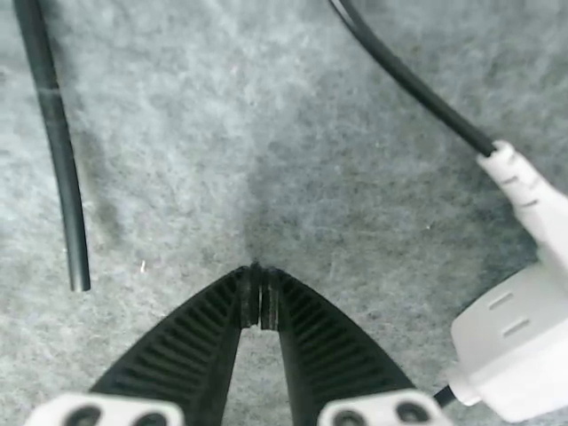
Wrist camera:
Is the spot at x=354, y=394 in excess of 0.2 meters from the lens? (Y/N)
N
